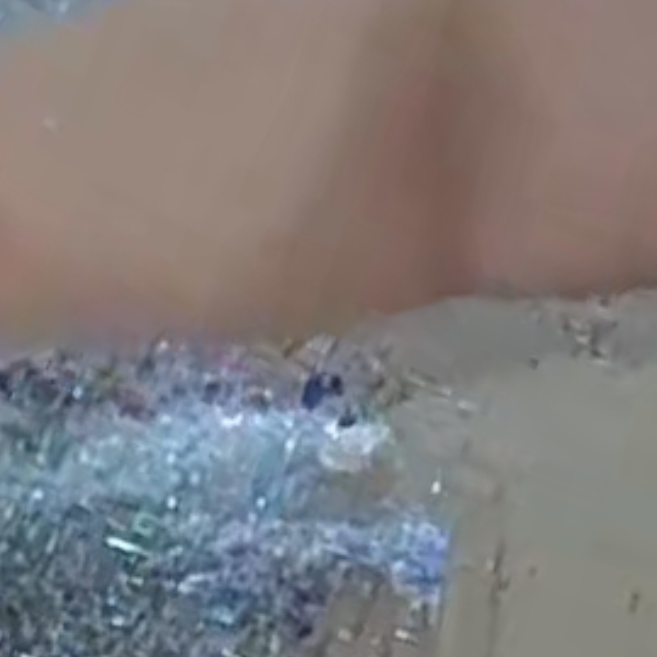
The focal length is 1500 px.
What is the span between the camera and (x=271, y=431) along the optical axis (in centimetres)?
43.9

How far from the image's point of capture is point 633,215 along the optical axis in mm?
308

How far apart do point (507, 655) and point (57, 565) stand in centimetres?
12.5

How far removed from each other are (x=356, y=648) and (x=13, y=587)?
3.74 inches

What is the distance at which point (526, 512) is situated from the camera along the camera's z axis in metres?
0.421

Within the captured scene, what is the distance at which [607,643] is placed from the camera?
0.394m

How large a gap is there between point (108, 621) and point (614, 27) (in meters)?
0.218

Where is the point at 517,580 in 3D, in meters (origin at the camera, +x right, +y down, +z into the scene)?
(0.051, 0.068, 0.410)

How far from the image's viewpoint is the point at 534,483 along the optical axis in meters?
0.426

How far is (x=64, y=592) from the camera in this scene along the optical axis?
418 millimetres

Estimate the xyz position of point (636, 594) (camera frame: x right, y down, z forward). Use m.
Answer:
(0.082, 0.071, 0.400)

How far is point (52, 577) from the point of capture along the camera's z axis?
1.378ft

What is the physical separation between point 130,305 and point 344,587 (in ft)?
0.395

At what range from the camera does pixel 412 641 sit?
40.2cm

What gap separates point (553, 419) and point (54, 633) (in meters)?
0.151

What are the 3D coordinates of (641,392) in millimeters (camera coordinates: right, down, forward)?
(94, 19, 447)

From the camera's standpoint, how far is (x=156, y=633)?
0.408m
